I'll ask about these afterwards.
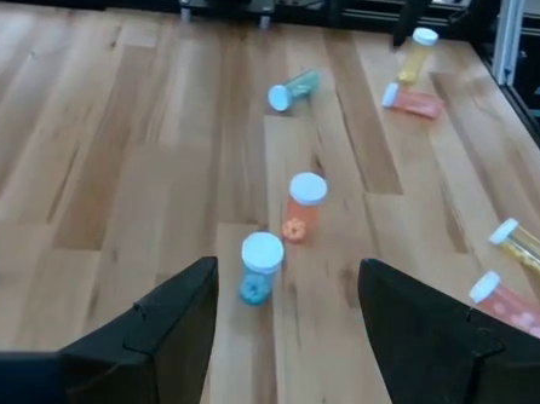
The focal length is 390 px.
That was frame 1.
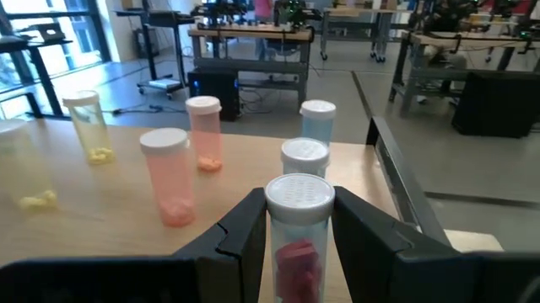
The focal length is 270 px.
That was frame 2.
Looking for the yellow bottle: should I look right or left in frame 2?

Left.

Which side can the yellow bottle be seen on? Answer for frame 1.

Right.

